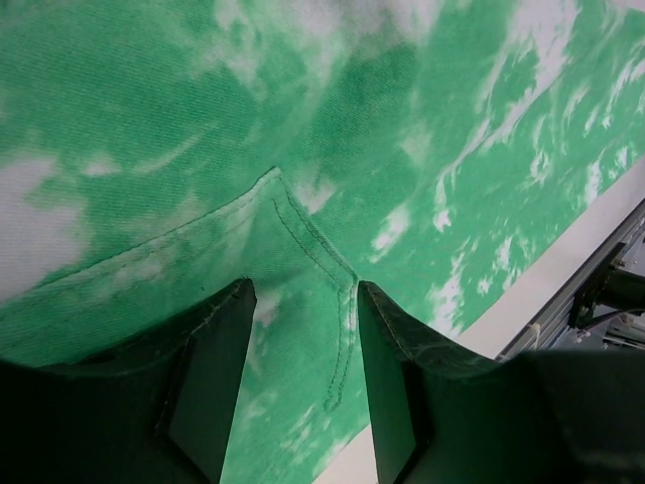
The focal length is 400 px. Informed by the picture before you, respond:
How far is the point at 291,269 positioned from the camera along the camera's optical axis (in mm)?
150

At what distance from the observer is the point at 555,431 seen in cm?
3.2

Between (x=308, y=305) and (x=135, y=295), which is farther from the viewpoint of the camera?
(x=308, y=305)

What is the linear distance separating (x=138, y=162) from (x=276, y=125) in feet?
0.14

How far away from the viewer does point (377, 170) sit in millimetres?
164

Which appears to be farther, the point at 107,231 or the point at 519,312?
the point at 519,312

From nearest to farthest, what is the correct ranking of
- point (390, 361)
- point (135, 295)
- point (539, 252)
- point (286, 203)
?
point (390, 361) < point (135, 295) < point (286, 203) < point (539, 252)

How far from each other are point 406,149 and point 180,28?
0.345ft

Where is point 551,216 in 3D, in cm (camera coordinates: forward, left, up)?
(34.5, -20.8, 2.6)

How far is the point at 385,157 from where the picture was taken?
0.539 feet

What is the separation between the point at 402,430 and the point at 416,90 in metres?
0.13

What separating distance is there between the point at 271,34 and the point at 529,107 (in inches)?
7.49

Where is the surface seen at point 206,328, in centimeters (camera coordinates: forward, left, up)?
(9.9, 2.7, -2.1)

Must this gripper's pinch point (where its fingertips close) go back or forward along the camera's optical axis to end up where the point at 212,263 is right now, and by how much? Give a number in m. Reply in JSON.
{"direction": "back", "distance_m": 0.024}

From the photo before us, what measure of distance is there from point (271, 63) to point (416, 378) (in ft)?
0.31

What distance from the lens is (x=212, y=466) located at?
10.4 cm

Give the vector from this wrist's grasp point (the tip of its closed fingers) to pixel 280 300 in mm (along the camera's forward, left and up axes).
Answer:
(4, 8, -5)

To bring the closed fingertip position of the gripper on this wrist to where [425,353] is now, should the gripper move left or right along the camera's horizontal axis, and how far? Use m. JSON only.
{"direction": "right", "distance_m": 0.028}

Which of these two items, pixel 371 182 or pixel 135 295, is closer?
pixel 135 295

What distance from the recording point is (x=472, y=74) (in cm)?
18.1

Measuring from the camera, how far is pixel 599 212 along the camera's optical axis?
469mm

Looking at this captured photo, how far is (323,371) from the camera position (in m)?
0.19

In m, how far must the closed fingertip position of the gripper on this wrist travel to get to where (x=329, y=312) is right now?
0.03

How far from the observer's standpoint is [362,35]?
0.13m

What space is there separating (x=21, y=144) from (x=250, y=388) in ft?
0.38

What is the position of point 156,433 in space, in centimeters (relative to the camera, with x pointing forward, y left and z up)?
(7.0, 2.8, -3.3)

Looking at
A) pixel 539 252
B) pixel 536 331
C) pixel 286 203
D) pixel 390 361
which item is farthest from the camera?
pixel 536 331
